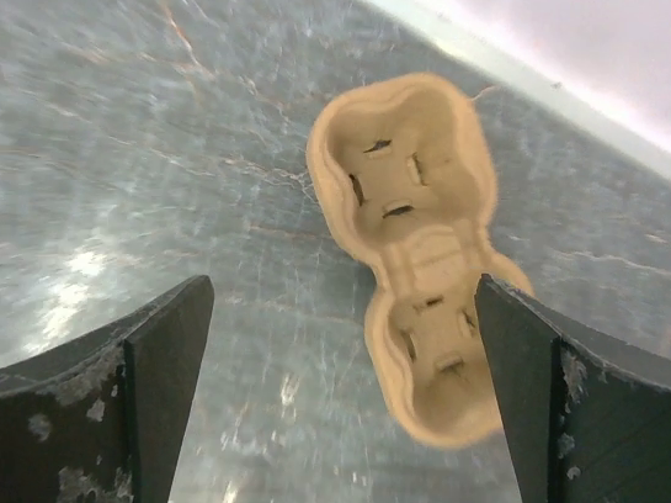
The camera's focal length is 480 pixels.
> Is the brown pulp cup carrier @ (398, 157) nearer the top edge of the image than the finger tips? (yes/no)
yes
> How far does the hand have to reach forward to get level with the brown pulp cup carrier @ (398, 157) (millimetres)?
approx. 158 mm
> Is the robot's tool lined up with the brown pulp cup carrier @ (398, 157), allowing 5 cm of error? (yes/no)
no
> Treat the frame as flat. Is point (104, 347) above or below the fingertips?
below
